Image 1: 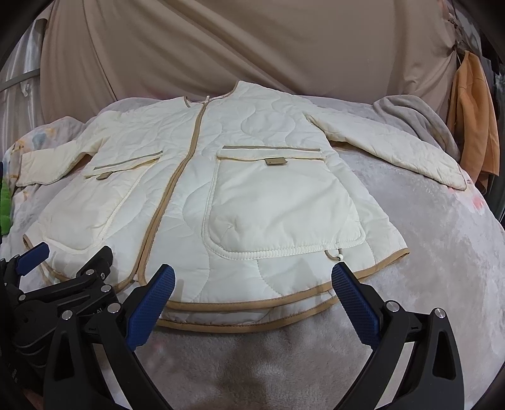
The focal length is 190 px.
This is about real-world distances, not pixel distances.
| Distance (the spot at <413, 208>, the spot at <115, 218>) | 14.3 inches. |
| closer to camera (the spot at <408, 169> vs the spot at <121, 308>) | The spot at <121, 308>. |
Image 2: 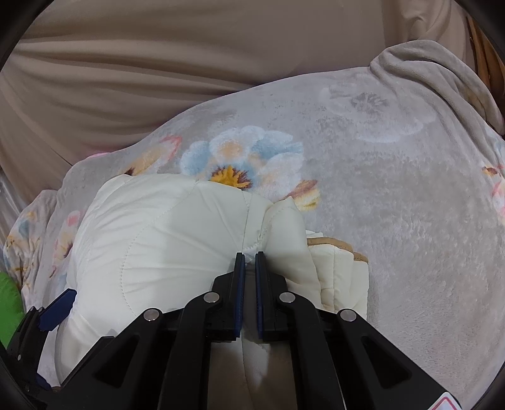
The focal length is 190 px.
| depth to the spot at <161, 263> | 3.9 inches. |
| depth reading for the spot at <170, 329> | 2.4 inches. |
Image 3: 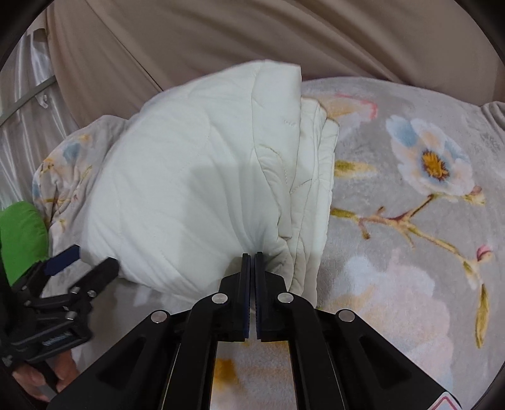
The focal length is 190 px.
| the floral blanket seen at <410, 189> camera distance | 7.0 inches. |
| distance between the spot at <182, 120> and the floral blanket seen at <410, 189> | 10.2 inches. |
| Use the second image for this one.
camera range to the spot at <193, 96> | 14.5 inches. |
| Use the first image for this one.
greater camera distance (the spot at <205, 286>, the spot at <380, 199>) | The spot at <380, 199>. |
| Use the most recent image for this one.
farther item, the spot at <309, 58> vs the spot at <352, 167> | The spot at <309, 58>. |
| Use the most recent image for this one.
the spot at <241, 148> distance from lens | 5.1 inches. |
